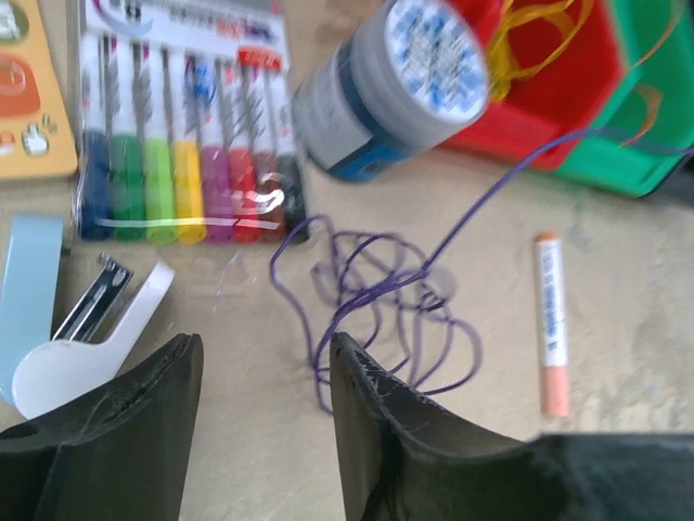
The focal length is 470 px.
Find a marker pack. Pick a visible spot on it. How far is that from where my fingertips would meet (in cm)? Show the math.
Where the fingertips would meet: at (264, 344), depth ~ 14.8 cm
Marker pack: at (191, 178), depth ~ 19.0 cm
Forward = object depth - fingertip depth = 19.0 - 14.8 = 4.2 cm
Right of the fingertips ~ -3.2 cm
Down from the fingertips ~ -6.0 cm
Distance = sqrt(forward**2 + right**2 + down**2) = sqrt(4.2**2 + (-3.2)**2 + (-6.0)**2) = 8.0 cm
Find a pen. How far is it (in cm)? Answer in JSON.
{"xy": [124, 124], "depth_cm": 18.3}
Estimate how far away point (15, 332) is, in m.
0.139
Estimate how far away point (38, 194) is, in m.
0.171
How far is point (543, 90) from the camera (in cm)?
30.5
